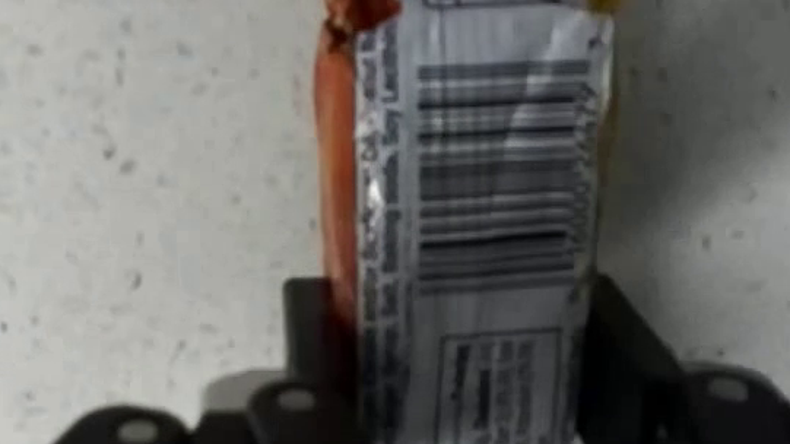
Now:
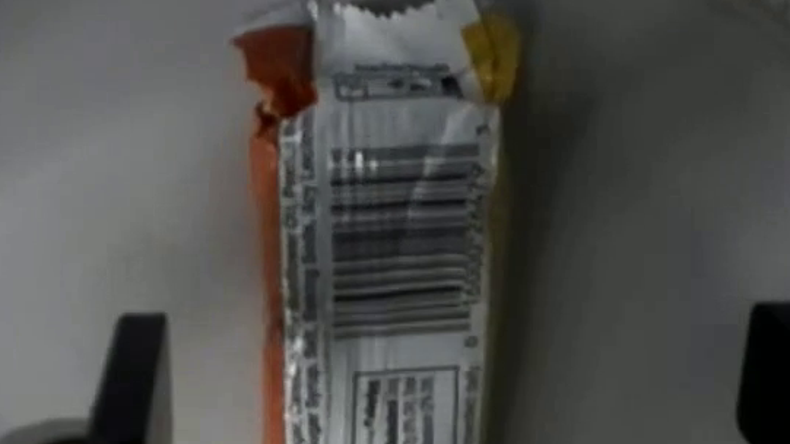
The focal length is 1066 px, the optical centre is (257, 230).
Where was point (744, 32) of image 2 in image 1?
out of view
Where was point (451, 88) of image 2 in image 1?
moved
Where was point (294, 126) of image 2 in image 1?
moved
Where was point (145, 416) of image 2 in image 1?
on the gripper
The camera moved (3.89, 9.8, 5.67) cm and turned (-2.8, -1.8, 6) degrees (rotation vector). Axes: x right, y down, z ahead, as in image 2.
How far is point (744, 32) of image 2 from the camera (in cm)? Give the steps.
In image 1: out of view, so can't triangulate
Depth by eye ≈ 18.6 cm
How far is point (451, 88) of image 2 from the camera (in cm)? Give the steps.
In image 1: it moved, so can't triangulate
Depth by eye ≈ 17.6 cm
